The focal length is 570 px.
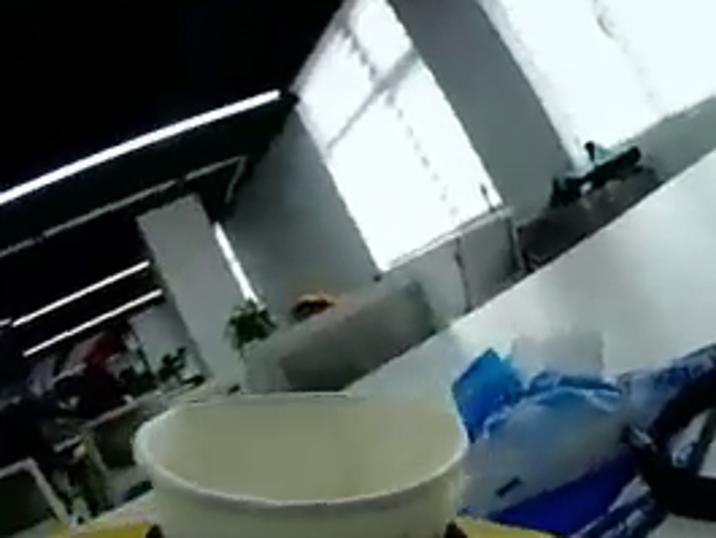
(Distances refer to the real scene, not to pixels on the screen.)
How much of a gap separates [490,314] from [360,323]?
31.6cm

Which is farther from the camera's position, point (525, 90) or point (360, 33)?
point (360, 33)

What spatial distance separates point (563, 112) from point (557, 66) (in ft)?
0.844

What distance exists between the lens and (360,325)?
48.98 inches

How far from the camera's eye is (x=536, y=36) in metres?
2.835

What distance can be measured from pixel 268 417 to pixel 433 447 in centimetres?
3.9

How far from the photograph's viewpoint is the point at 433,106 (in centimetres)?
374.6

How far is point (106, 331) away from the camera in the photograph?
17.118 feet

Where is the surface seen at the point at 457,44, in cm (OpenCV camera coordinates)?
(63.0, -137.7, 329.9)

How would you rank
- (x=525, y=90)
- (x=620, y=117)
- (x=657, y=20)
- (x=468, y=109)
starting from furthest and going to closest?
(x=468, y=109)
(x=525, y=90)
(x=620, y=117)
(x=657, y=20)

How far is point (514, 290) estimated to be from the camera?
3.839ft

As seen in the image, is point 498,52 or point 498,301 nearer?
point 498,301

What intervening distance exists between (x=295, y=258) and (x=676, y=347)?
5.695m

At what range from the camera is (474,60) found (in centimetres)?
324.8

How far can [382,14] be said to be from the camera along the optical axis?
3.793 meters

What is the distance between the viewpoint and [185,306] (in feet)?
17.790

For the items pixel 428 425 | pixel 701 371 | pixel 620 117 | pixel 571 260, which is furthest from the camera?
pixel 620 117

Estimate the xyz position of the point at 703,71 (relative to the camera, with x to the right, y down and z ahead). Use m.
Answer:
(1.530, -0.850, 2.063)

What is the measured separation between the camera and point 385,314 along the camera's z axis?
1.261 metres

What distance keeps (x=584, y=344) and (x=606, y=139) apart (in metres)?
2.748

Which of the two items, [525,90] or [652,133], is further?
[525,90]

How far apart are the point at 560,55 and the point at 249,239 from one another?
4.065 meters

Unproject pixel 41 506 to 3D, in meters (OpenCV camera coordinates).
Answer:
(-1.409, 1.085, 2.130)
